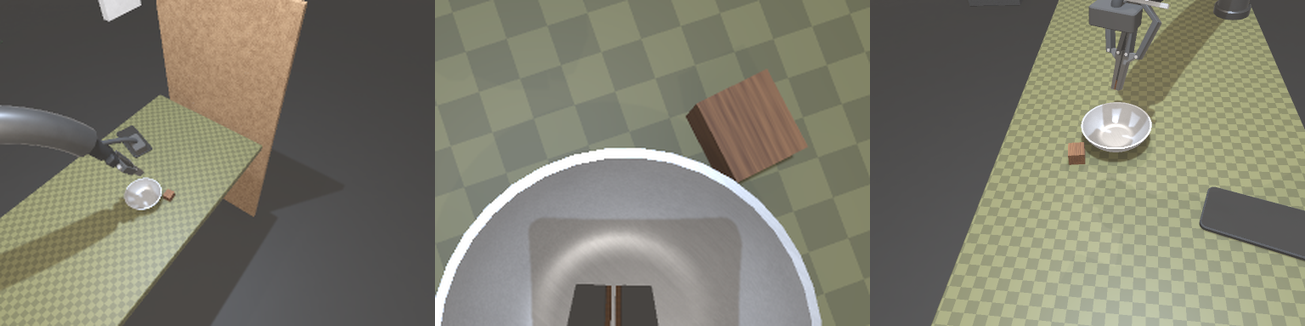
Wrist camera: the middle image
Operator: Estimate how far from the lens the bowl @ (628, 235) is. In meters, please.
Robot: Approximately 0.219m.
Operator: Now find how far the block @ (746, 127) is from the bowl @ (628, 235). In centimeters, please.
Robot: Straight line: 5.6cm.
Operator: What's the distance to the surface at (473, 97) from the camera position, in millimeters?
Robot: Close to 223mm.
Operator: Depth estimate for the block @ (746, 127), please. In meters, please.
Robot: 0.210m from the camera.
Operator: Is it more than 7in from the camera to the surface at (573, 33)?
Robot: yes
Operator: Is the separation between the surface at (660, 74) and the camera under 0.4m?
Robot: yes
